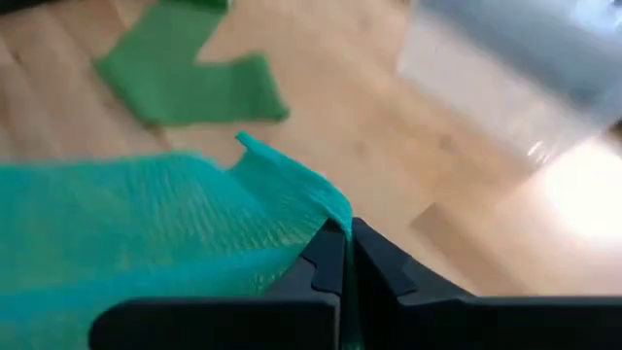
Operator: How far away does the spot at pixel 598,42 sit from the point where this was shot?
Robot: Around 49.7 centimeters.
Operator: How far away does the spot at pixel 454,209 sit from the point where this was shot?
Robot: Around 31.4 centimeters.
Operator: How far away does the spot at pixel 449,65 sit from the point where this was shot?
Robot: Around 43.0 centimeters.
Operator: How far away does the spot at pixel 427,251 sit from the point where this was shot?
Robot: Around 28.9 centimeters.
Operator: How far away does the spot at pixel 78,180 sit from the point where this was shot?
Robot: Around 29.1 centimeters.
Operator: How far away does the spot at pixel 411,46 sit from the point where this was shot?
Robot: Around 44.6 centimeters.
